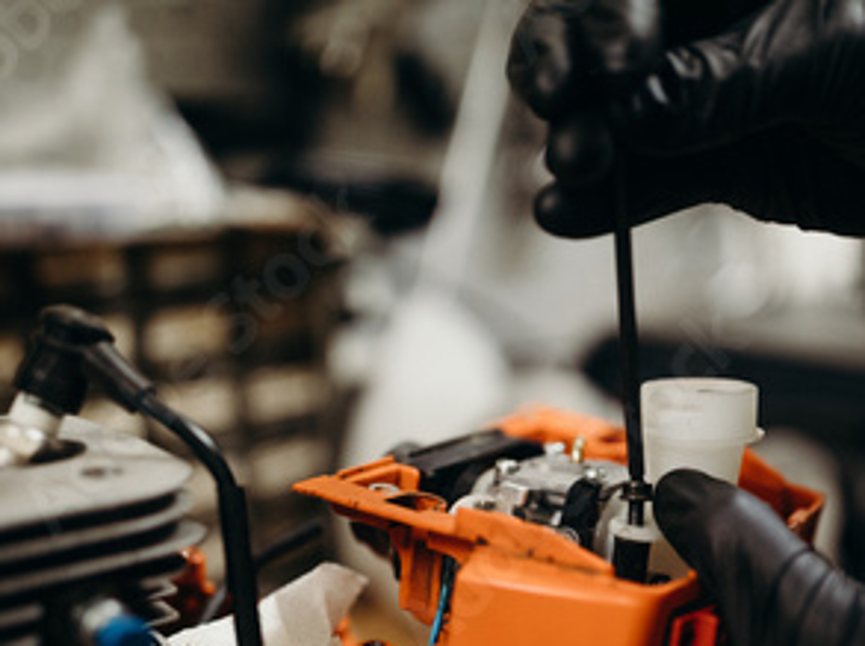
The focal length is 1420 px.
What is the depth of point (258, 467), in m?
0.896
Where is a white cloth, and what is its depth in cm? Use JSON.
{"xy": [281, 635], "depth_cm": 48.7}
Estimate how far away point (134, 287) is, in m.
0.814
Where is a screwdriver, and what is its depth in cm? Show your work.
Location: (630, 390)
Opposite edges: (621, 151), (636, 579)
Size in pixels = sqrt((636 - 621)**2 + (579 - 151)**2) = 428 px
Actual size ~ 13.2 cm
Depth = focal length * actual size / size in pixels = 1420 * 13.2 / 428 = 43.8 cm
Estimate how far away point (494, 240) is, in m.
1.010
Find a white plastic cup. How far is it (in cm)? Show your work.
Location: (698, 426)
Opposite edges: (645, 432), (757, 417)
Size in pixels = sqrt((757 - 645)**2 + (432 - 417)**2) = 113 px
Actual size ~ 3.7 cm
Depth = focal length * actual size / size in pixels = 1420 * 3.7 / 113 = 46.5 cm
